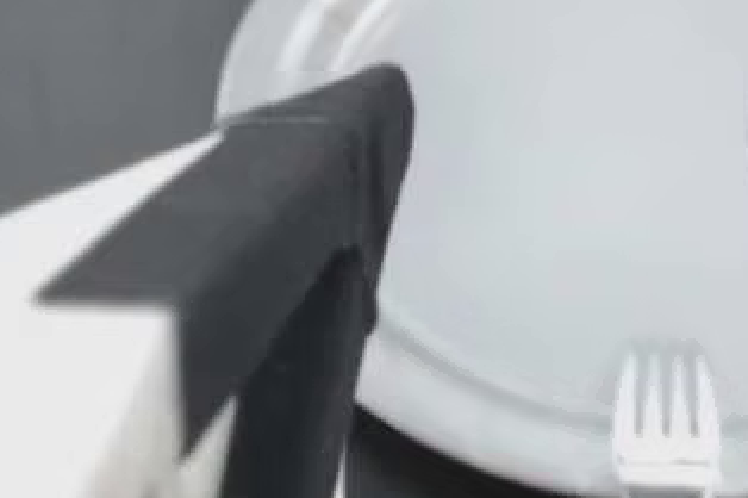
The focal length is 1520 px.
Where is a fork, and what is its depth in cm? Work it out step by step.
Location: (665, 437)
Endpoints: (613, 456), (718, 456)
Size in the image = 718 - 613 = 105 px
True size: about 2.5 cm
Depth = focal length * true size / size in the image = 1520 * 2.5 / 105 = 36.2 cm
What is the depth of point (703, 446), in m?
0.37
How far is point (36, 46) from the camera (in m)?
0.48
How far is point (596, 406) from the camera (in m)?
0.39
